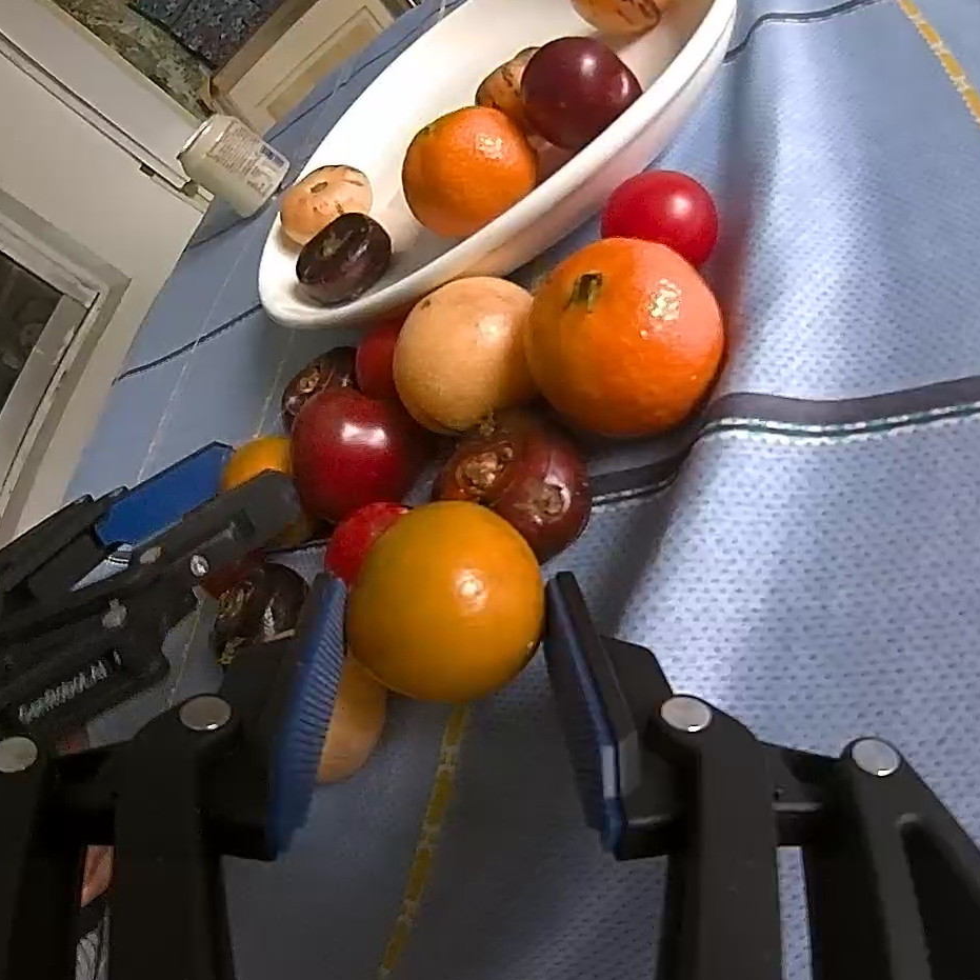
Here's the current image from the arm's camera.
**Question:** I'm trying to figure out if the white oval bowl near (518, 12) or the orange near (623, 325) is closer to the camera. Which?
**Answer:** the orange

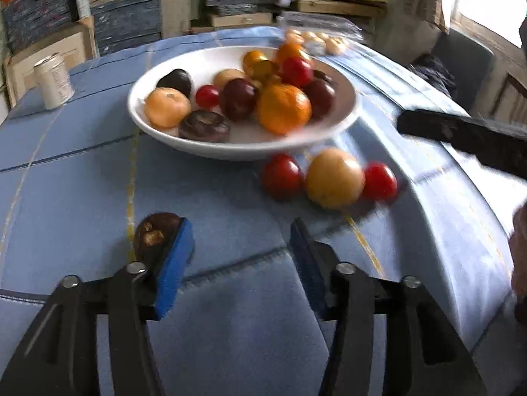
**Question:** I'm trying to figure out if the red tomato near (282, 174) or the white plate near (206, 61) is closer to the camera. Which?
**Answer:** the red tomato

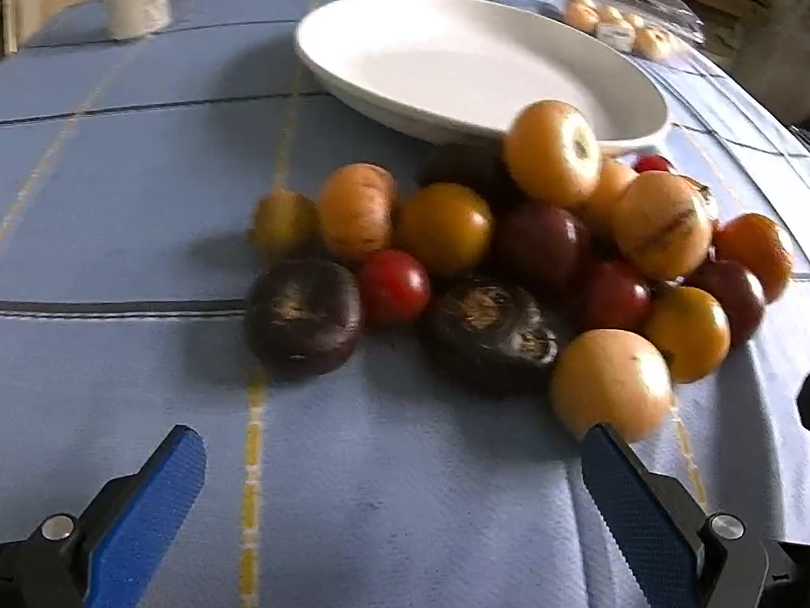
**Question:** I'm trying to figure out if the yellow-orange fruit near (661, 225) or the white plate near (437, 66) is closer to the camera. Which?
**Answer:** the yellow-orange fruit

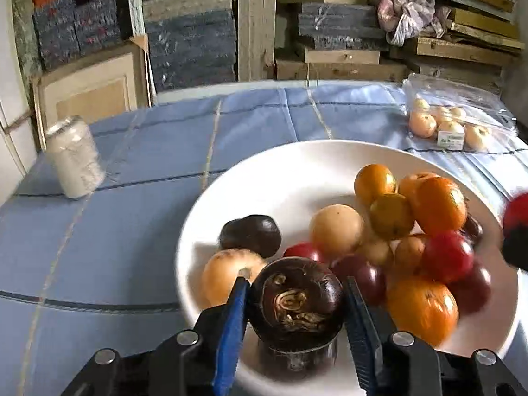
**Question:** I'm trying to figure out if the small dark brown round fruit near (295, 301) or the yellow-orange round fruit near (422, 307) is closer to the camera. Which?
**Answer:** the small dark brown round fruit

